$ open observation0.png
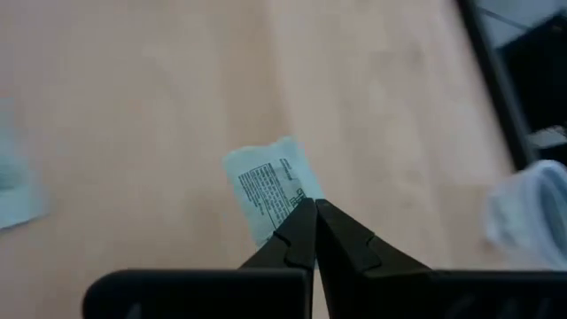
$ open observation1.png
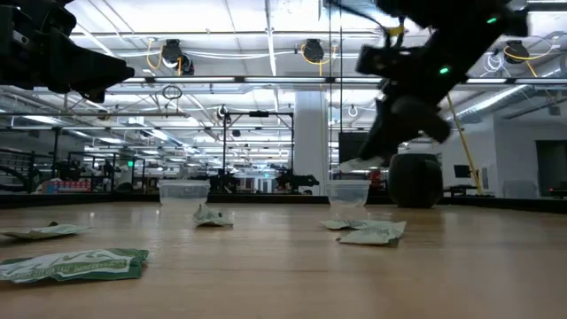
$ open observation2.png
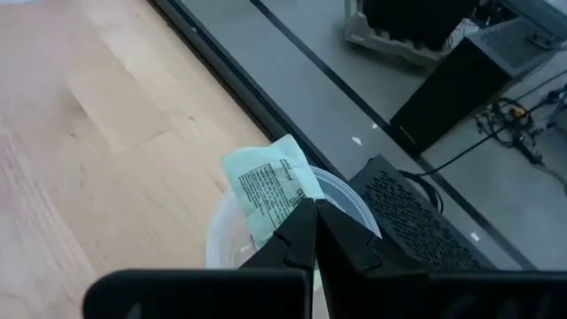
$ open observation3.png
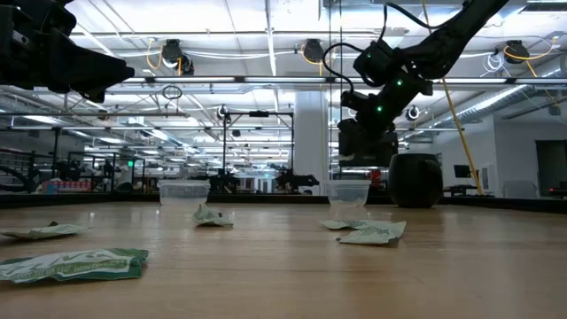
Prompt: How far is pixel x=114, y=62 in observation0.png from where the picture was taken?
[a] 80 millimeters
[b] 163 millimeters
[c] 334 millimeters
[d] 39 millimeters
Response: b

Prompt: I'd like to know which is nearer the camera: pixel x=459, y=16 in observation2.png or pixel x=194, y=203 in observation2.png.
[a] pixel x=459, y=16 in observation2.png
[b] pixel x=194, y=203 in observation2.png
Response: b

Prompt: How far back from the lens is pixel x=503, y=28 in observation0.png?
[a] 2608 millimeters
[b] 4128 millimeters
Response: a

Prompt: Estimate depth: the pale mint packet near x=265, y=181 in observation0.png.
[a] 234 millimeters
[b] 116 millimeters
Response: b

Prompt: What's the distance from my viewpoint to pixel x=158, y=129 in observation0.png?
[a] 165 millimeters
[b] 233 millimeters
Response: a

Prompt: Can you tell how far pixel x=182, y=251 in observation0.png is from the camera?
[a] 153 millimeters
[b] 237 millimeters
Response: a

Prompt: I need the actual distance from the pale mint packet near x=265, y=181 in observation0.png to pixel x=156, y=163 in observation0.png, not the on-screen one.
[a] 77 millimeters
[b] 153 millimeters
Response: a

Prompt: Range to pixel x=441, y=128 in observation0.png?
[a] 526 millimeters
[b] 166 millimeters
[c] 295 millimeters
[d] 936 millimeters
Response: c

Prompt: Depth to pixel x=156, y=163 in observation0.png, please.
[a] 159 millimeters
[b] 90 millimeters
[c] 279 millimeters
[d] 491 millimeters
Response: a

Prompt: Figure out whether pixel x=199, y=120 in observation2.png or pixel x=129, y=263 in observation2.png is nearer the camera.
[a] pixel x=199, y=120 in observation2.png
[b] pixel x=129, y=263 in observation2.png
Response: b

